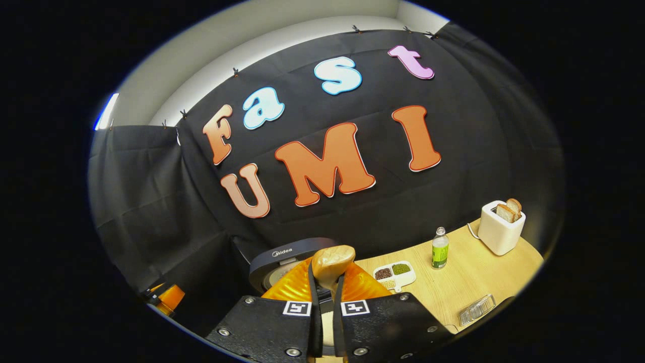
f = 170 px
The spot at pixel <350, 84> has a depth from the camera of 21.9 inches.
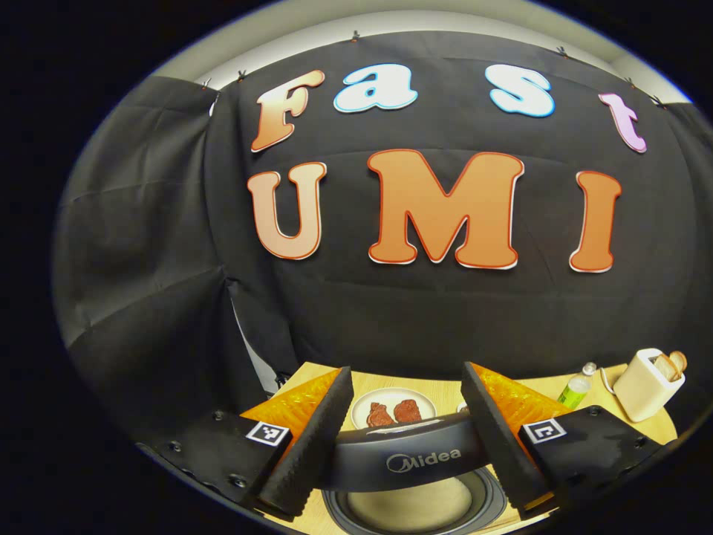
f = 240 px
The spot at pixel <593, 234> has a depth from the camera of 14.6 inches.
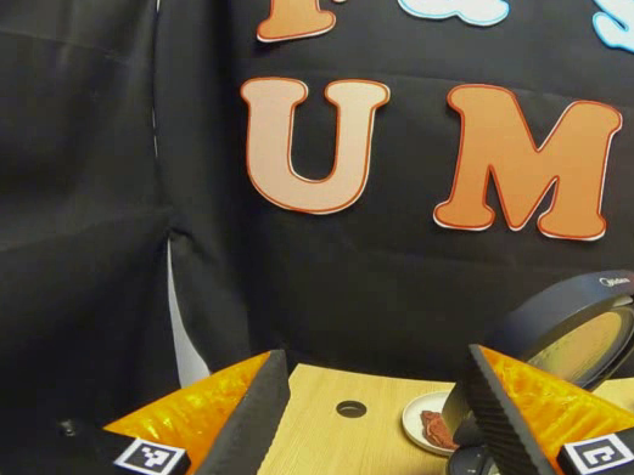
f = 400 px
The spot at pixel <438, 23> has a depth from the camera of 24.9 inches.
